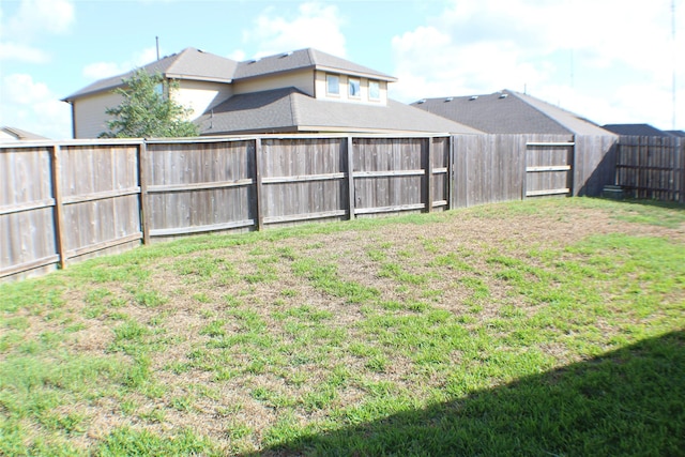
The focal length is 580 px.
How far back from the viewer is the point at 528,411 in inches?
158

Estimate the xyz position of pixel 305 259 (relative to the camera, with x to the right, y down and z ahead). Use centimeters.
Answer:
(-52, 43, 810)

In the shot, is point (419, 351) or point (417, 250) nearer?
point (419, 351)

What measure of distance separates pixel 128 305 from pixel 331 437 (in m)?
3.54

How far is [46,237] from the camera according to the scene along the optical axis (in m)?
7.83

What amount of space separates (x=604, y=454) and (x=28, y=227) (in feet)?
23.3

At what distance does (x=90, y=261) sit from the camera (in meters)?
8.36

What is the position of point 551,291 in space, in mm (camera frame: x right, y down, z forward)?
(2387, 720, 6594)

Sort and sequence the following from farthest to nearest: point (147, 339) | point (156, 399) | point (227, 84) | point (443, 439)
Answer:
point (227, 84), point (147, 339), point (156, 399), point (443, 439)

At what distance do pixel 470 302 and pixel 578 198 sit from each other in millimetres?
11374

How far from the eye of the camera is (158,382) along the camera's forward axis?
4.75 metres

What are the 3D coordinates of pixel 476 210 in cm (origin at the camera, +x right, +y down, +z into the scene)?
(311, -42, 1338)

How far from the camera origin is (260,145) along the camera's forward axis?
1093 cm

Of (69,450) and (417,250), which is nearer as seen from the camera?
(69,450)

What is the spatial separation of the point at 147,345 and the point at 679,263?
655cm

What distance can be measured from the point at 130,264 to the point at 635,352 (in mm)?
6294

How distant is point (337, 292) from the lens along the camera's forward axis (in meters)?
6.76

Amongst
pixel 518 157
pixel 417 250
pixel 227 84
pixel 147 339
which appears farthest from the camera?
pixel 227 84

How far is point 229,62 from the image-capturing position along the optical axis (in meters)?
30.8

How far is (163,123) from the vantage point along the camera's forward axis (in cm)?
2144

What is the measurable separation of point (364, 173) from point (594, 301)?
6.80 meters

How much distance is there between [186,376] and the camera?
16.0 feet

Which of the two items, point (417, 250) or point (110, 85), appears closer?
point (417, 250)
